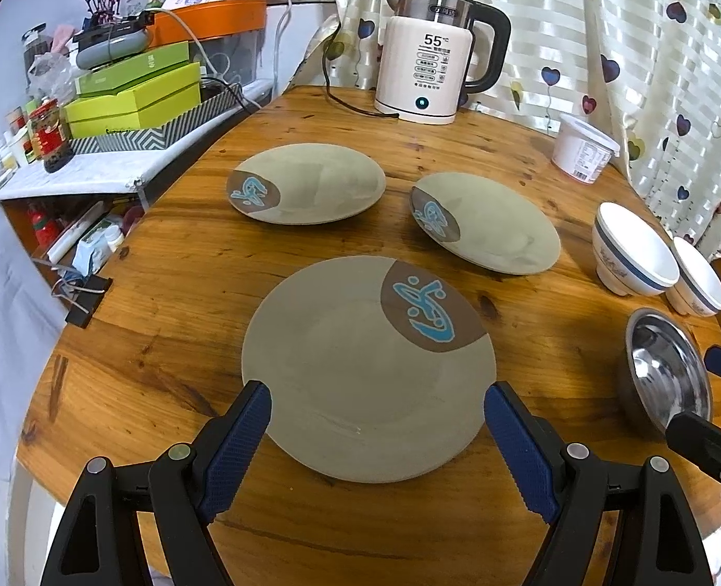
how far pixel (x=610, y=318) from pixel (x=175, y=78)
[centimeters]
64.5 centimeters.
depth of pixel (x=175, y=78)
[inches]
13.8 inches.
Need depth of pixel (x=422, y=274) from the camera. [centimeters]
22.1 centimeters.
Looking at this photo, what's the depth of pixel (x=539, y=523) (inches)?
4.9 inches.
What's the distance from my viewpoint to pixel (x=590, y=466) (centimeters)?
5.8 centimeters.
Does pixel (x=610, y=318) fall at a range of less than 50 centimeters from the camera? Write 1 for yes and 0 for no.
1
